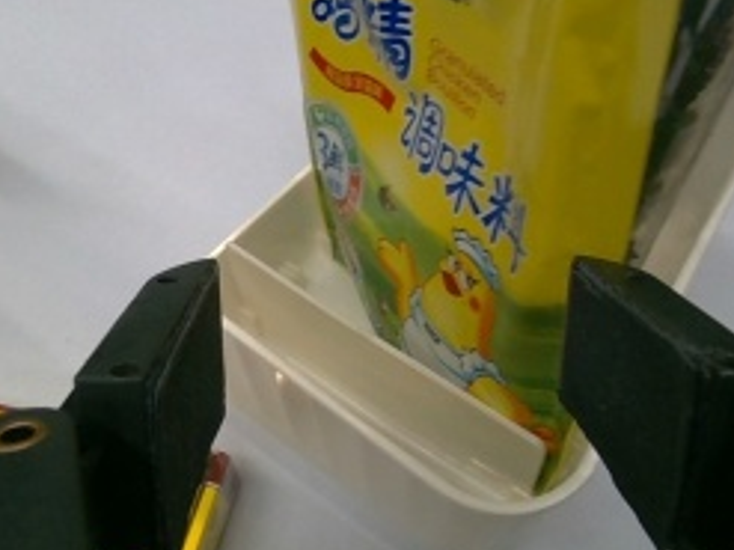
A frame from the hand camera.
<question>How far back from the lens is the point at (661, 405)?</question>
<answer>about 77 millimetres</answer>
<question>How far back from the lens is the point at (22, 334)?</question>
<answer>about 281 millimetres</answer>
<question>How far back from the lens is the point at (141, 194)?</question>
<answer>about 332 millimetres</answer>
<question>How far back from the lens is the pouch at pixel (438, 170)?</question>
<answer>about 162 millimetres</answer>
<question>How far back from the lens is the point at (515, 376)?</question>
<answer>about 167 millimetres</answer>
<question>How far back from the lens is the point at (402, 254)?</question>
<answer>about 192 millimetres</answer>
